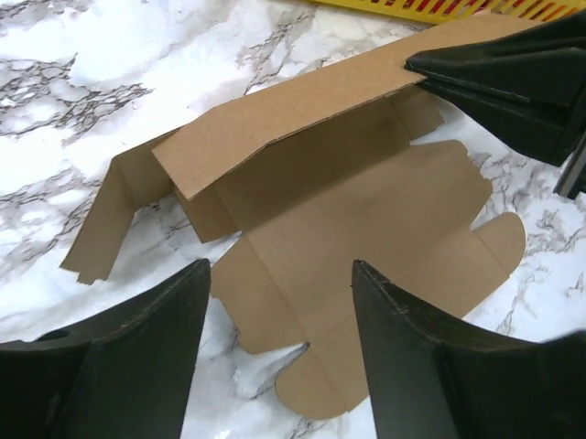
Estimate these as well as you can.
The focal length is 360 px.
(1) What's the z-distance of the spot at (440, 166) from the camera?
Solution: roughly 32.3 cm
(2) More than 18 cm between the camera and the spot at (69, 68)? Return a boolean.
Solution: true
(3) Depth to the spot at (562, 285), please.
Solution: roughly 32.7 cm
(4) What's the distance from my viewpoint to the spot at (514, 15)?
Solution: roughly 34.7 cm
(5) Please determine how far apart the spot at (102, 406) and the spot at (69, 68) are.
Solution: roughly 27.0 cm
